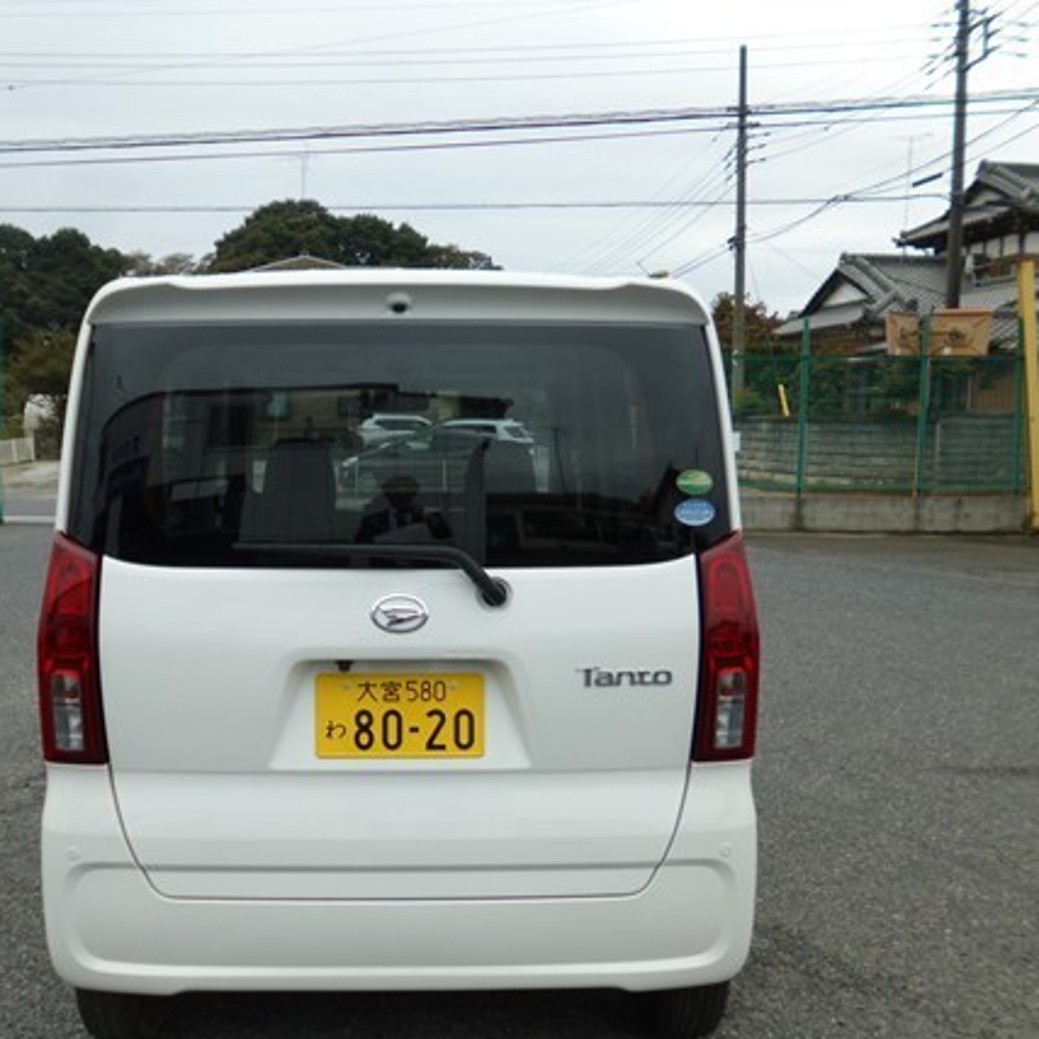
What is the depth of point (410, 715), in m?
2.103
